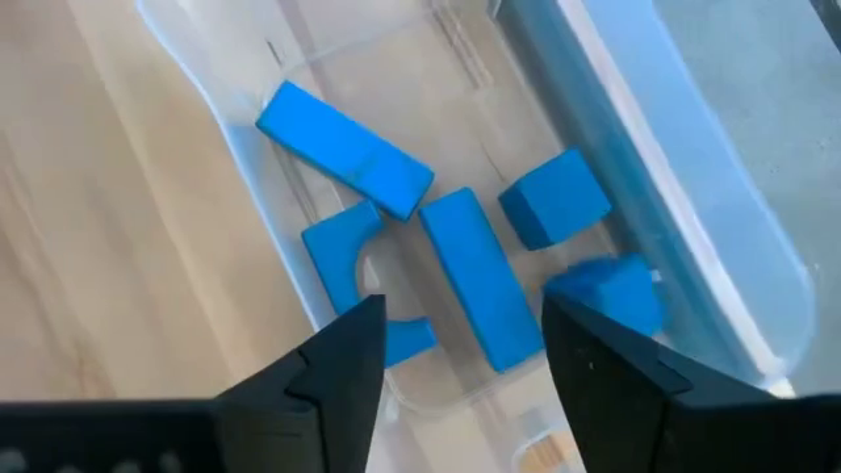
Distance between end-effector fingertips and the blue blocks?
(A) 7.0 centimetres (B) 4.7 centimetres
A

